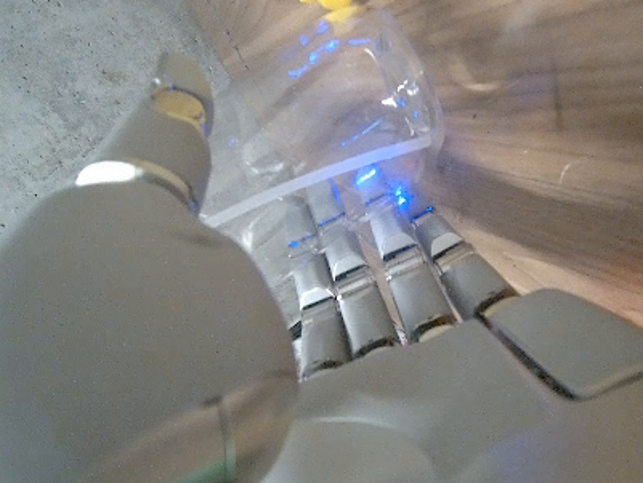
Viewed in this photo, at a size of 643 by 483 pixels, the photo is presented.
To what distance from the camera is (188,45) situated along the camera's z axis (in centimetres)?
77.5

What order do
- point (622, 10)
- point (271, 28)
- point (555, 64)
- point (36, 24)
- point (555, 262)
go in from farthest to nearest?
point (36, 24)
point (271, 28)
point (555, 262)
point (555, 64)
point (622, 10)

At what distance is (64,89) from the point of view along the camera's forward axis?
736 millimetres

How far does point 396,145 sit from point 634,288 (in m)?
0.108

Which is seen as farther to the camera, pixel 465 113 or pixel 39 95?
pixel 39 95

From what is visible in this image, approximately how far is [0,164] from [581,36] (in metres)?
0.909

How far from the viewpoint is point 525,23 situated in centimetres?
11.4

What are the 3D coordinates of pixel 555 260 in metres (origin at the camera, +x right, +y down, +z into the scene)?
(0.115, 0.009, 0.162)

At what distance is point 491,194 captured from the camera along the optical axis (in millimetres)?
181

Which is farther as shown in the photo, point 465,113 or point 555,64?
point 465,113

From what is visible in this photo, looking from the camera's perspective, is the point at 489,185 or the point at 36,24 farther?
the point at 36,24

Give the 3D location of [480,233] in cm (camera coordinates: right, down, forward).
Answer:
(10.0, -0.5, 21.4)

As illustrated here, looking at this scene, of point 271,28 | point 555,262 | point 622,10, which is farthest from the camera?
point 271,28

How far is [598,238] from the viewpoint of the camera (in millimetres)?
131

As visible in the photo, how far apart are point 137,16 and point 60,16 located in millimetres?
117

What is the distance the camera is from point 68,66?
72.8cm

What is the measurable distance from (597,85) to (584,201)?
0.043 metres

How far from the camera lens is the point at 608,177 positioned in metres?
0.114

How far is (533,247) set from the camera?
0.173m

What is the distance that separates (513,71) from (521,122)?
1.9 centimetres

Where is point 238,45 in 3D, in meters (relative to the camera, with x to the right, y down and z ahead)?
(-0.112, -0.251, 0.540)

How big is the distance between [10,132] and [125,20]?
27.5 centimetres

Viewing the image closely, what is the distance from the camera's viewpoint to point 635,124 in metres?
0.097
